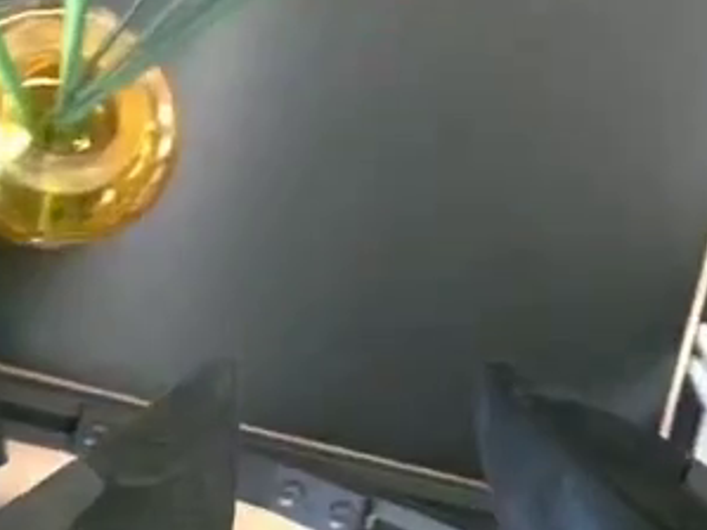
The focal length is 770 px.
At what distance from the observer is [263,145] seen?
32.1 cm

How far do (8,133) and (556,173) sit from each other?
0.265m

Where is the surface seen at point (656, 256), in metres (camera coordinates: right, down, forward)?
(0.155, -0.004, 0.408)

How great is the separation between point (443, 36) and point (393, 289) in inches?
4.63

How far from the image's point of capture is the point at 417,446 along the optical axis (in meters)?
0.358

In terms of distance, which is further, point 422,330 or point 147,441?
point 422,330

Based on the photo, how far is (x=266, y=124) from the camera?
1.054 feet

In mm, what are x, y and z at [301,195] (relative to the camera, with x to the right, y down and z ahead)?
(-23, -30, 329)

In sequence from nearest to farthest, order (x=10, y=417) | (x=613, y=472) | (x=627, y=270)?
(x=613, y=472) < (x=10, y=417) < (x=627, y=270)

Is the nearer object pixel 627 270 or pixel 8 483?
pixel 8 483

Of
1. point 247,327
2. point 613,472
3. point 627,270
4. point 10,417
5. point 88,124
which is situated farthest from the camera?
point 627,270

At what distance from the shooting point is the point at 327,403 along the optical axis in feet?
1.113

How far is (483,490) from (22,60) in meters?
0.278

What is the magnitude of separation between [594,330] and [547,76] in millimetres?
128

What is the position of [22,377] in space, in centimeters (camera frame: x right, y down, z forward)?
(-12.8, 4.3, 28.6)

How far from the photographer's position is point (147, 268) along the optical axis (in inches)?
11.99

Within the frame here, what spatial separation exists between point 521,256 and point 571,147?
0.060m

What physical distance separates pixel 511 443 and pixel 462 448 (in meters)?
0.284

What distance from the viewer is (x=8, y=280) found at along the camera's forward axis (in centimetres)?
28.3

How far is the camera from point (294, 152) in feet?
1.072

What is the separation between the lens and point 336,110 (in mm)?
334

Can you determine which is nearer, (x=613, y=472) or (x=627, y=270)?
(x=613, y=472)

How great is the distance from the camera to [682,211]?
1.355 feet
